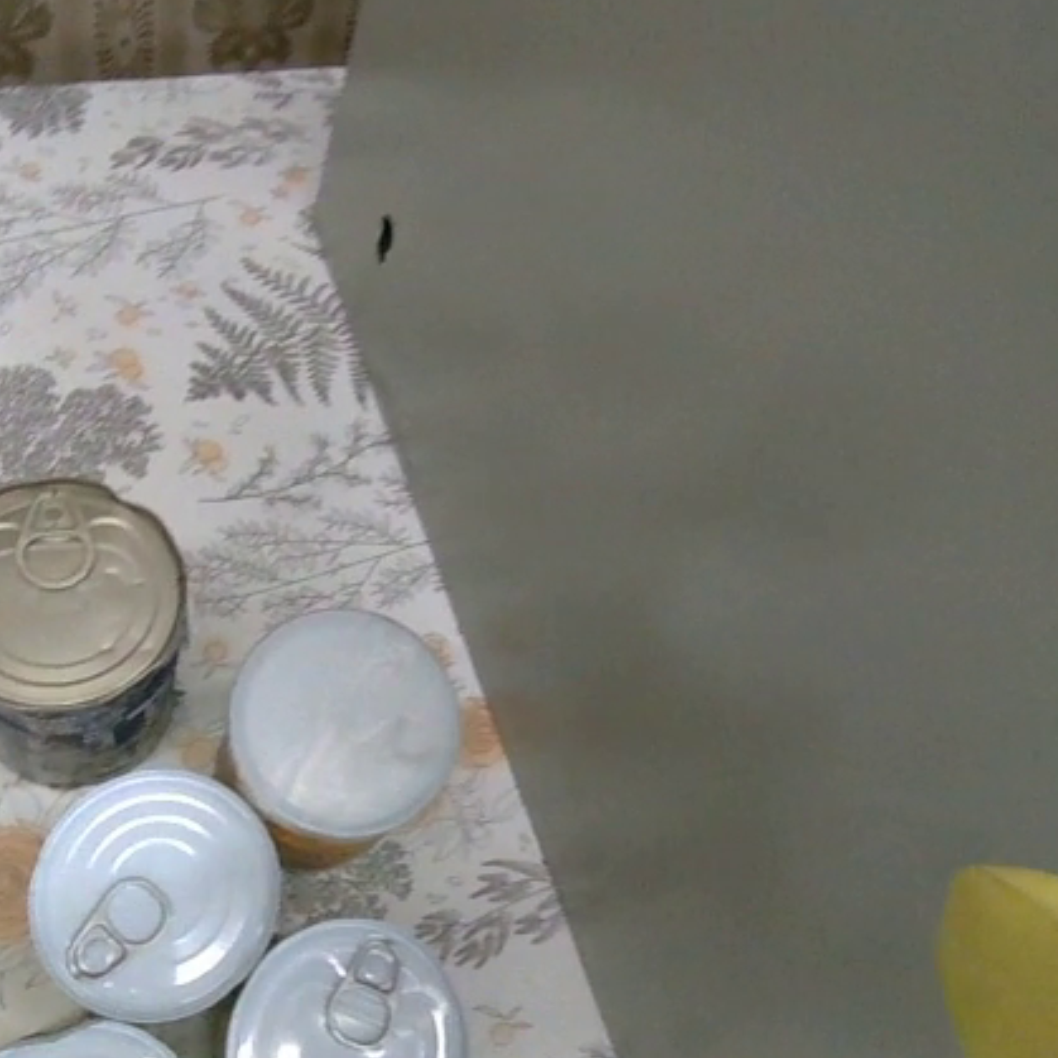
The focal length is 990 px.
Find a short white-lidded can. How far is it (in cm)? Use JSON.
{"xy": [157, 879], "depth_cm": 30.4}
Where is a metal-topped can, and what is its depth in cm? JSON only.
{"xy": [56, 592], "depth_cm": 28.8}
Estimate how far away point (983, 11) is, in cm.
16.6
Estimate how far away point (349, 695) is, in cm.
31.7
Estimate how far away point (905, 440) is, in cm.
19.7
